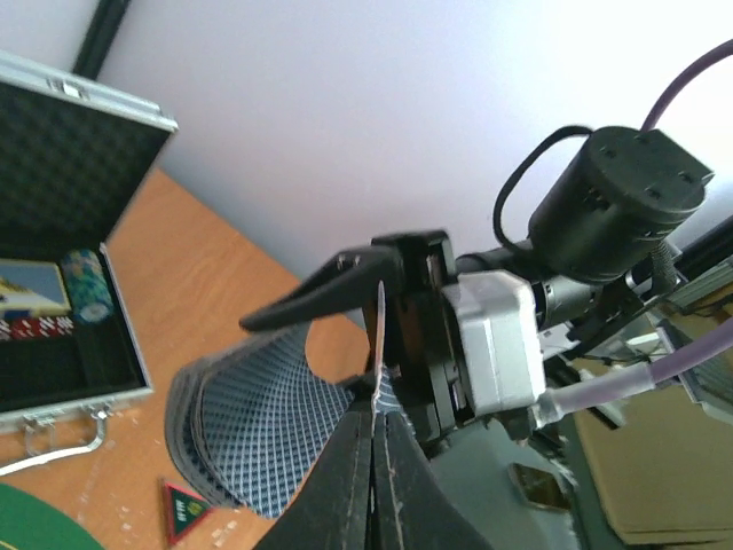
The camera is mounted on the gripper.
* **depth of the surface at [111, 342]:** 50.1 cm
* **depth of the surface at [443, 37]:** 67.1 cm
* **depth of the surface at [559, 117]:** 68.6 cm
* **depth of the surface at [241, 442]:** 16.0 cm
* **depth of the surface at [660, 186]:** 19.8 cm
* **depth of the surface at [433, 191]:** 78.4 cm
